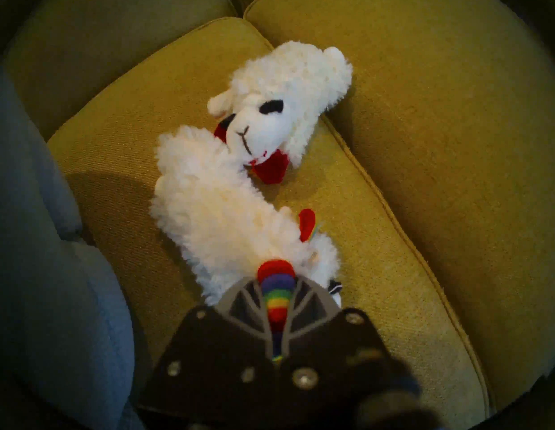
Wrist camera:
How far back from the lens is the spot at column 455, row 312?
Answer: 174 millimeters
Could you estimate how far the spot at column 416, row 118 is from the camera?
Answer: 180 millimeters
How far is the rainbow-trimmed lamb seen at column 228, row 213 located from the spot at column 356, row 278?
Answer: 106 millimeters
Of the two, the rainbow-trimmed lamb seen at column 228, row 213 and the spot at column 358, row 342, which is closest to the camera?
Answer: the spot at column 358, row 342
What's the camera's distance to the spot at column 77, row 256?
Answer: 113 millimeters
